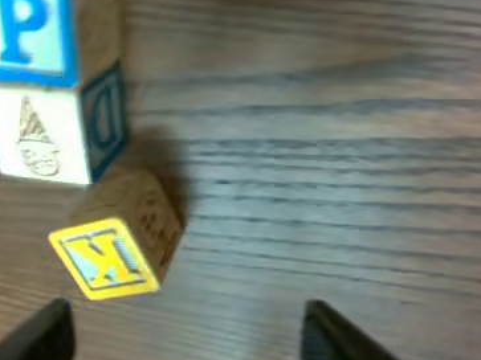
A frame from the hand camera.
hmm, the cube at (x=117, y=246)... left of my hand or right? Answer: left
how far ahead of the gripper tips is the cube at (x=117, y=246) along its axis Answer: 3.8 centimeters
